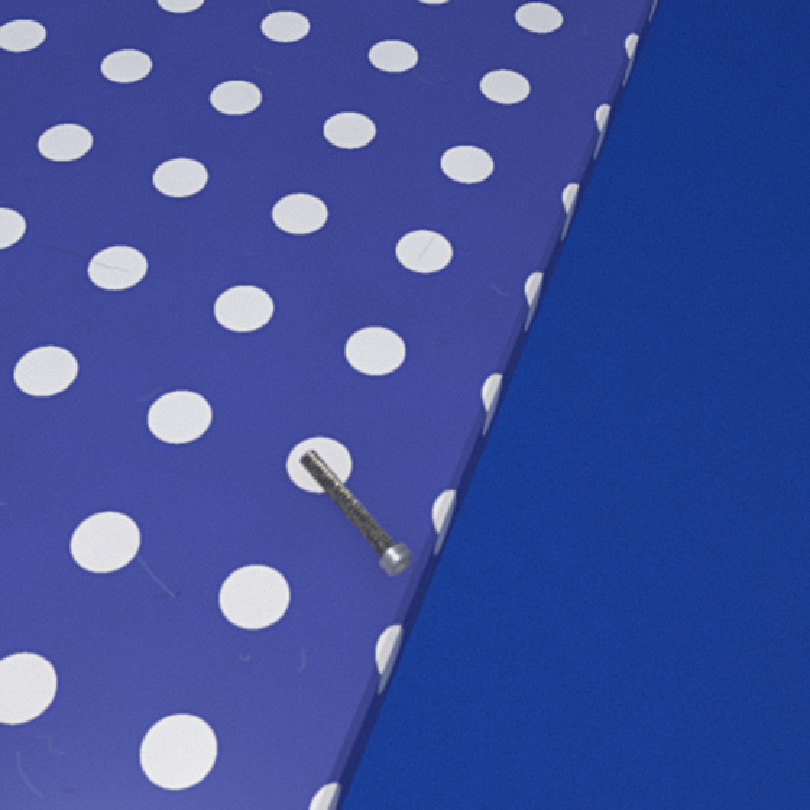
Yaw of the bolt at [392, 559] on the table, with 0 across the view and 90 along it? 51°
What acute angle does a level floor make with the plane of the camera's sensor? 35°
